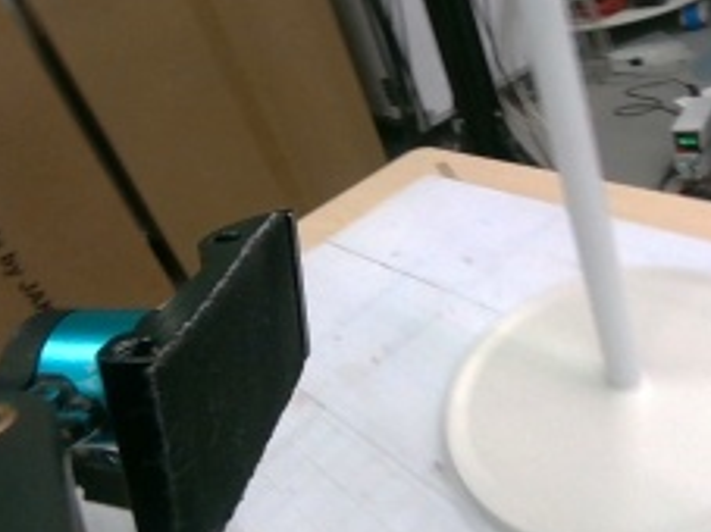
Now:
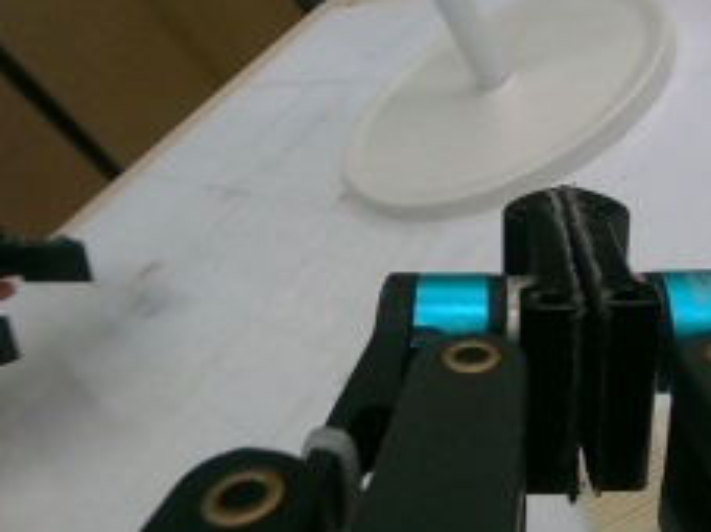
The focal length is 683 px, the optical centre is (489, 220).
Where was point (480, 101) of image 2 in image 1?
[608, 404]
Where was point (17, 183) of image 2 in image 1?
[48, 208]
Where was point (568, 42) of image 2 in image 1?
[710, 359]
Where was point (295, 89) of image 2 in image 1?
[385, 272]
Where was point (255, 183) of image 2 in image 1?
[334, 393]
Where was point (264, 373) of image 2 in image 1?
out of view
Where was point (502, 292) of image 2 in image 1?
on the gripper
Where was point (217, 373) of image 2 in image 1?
out of view
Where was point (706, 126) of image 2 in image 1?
out of view
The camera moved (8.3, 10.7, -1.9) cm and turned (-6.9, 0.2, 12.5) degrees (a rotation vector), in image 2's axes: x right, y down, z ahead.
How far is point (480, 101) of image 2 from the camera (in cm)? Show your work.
Match in image 1: (608, 404)
Lens distortion: small
Without the rotation = (608, 404) rotated by (6.9, -0.2, -12.5) degrees = (630, 290)
Disparity in y = 290 - 101 = 189 px
Pixels from centre = 290 - 220 = 70 px
Depth = (focal length × move down - pixels from centre × move ahead) / disparity = (683 × 10.7 - 70 × (-1.9)) / 189 = (7308.1 - (-133)) / 189 = 7441.1 / 189 = 39.4 cm
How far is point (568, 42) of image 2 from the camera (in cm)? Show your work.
Match in image 1: (710, 359)
Lens distortion: small
Without the rotation = (710, 359) rotated by (6.9, -0.2, -12.5) degrees = (720, 226)
Disparity in y = 226 - 42 = 184 px
Pixels from centre = 226 - 220 = 6 px
Depth = (focal length × move down - pixels from centre × move ahead) / disparity = (683 × 10.7 - 6 × (-1.9)) / 184 = (7308.1 - (-11.4)) / 184 = 7319.5 / 184 = 39.8 cm
